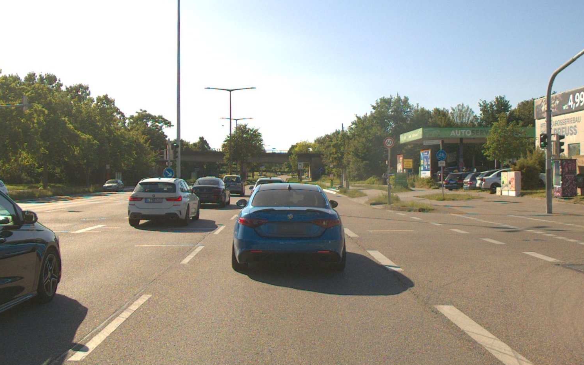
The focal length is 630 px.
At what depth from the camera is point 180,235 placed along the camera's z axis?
1665cm

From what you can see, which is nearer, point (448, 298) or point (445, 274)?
point (448, 298)

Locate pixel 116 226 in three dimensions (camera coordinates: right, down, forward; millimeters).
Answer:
(-5346, 1280, 19411)

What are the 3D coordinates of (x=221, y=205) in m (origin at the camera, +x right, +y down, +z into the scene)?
(-3.51, 1.07, 31.64)

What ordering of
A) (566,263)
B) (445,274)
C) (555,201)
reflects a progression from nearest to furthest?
(445,274)
(566,263)
(555,201)

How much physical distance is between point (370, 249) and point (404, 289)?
4735 mm

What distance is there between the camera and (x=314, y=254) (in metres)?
9.35

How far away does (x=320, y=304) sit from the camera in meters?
7.77

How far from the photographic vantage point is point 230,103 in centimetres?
7932

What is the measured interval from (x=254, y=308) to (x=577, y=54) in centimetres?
2102

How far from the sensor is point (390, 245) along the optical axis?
1445 cm

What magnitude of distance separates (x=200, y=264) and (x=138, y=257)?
159 cm

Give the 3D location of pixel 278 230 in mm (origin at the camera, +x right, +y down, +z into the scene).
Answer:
(-207, 678, 9457)

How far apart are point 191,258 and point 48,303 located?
4.37 metres

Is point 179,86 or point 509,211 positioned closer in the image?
point 509,211

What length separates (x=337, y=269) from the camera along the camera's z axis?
10097 mm

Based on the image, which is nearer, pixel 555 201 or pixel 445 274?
pixel 445 274

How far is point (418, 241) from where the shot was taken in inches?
604

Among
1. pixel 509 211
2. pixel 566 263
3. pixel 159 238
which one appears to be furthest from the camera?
pixel 509 211

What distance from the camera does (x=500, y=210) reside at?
93.1 feet

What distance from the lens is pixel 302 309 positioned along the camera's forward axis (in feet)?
24.6

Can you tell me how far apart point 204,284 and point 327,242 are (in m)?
1.89

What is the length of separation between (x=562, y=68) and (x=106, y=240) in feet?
63.4
